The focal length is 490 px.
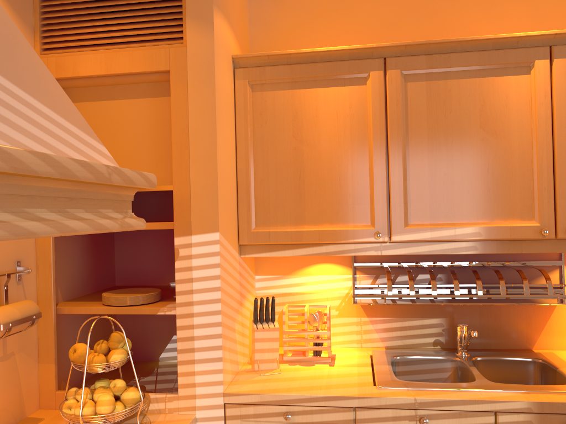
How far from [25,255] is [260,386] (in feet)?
3.16

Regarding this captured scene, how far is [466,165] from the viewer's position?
6.09ft

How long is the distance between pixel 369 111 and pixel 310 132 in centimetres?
24

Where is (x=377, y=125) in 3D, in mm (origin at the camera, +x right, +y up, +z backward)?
(364, 334, -1893)

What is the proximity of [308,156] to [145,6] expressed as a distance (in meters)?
0.82

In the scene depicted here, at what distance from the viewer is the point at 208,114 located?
1715 mm

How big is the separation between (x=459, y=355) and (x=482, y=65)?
1.16 meters

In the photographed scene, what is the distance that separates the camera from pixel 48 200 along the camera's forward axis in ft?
2.71

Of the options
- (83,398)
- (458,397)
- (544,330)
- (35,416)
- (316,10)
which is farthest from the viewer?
(316,10)

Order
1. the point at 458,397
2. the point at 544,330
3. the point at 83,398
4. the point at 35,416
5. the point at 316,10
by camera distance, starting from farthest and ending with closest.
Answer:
the point at 316,10
the point at 544,330
the point at 35,416
the point at 458,397
the point at 83,398

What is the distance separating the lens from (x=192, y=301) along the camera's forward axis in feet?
5.65

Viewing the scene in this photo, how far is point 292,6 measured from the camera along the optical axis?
7.47 ft

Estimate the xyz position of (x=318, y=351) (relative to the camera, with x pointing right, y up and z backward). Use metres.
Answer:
(0.15, -0.58, -2.05)

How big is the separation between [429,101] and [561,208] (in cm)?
62

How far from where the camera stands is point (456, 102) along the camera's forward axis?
6.10 feet

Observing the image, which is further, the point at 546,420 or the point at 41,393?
the point at 41,393

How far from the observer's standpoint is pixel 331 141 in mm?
1928

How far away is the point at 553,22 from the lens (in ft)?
6.93

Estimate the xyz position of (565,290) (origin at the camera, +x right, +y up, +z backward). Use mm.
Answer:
(1213, -338, -2103)

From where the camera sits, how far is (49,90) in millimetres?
988

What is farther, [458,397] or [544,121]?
[544,121]

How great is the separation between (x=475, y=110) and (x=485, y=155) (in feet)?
0.57
